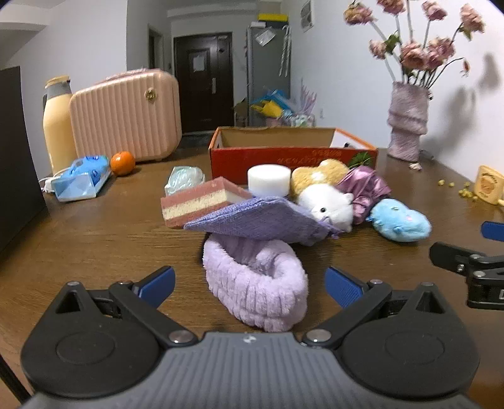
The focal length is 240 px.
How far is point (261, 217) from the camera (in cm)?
17.3
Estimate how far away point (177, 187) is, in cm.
33.4
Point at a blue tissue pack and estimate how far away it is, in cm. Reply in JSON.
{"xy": [82, 177], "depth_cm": 38.4}
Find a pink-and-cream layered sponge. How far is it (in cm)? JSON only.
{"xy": [195, 201], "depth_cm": 21.4}
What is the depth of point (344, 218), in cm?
27.8
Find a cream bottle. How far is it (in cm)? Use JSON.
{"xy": [58, 125], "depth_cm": 48.9}
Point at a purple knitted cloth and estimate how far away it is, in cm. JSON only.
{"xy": [255, 220], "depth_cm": 17.6}
